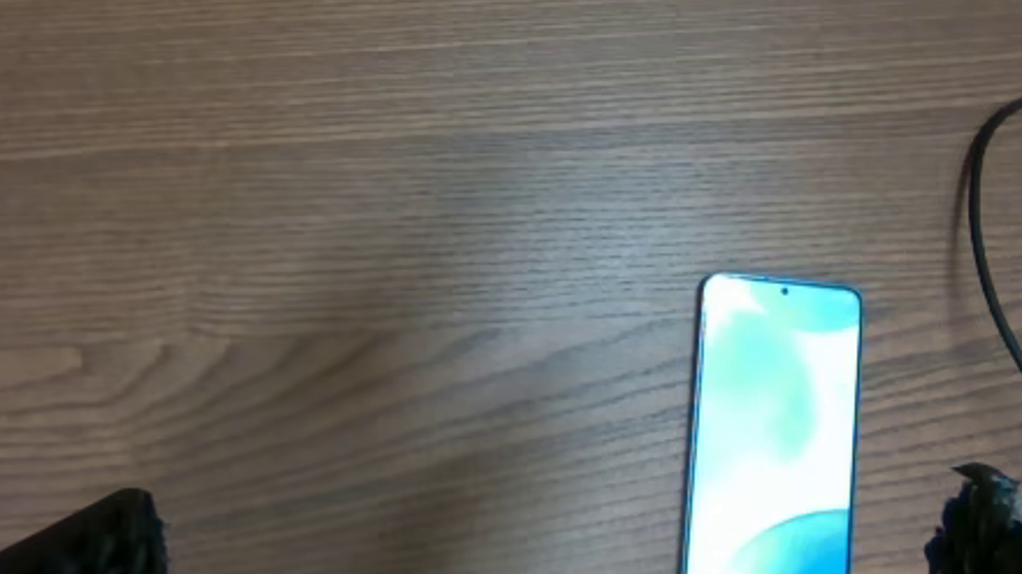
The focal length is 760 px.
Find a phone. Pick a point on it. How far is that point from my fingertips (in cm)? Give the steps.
Where the fingertips would meet: pixel (521, 531), depth ≈ 9.5 cm
Phone: pixel (774, 454), depth ≈ 34.1 cm
Forward = object depth - fingertip depth = 34.1 - 9.5 = 24.6 cm
Right of the fingertips ≈ 11.2 cm
Down from the fingertips ≈ 5.2 cm
Total distance = √(forward² + right² + down²) = √(24.6² + 11.2² + 5.2²) = 27.5 cm
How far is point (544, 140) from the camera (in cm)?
36.0
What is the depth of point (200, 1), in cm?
35.9
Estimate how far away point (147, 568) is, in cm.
8.8
